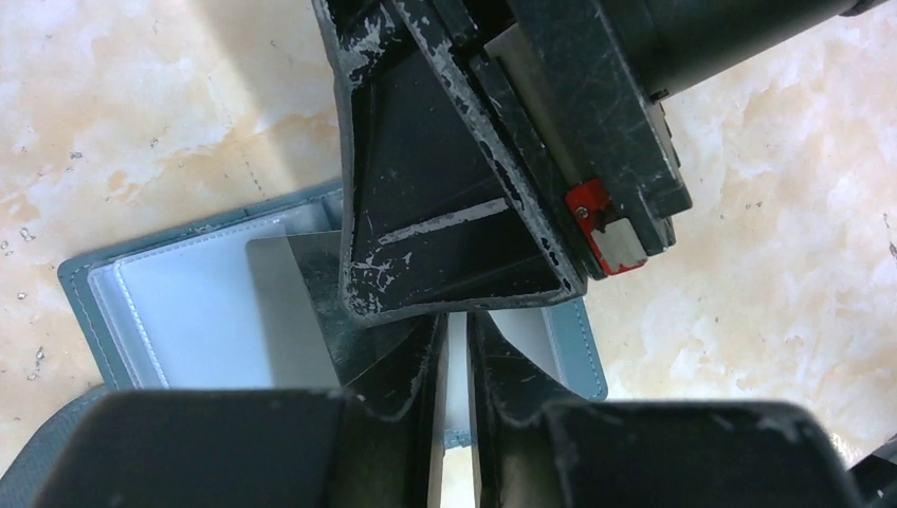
Q: Where in the image do you see a grey card, and how far from the camera (in inches)? Don't guess: give "unknown" if it isn't shown.
A: 288,309, 6 inches
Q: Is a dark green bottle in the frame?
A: no
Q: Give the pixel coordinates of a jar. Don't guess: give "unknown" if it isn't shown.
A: unknown
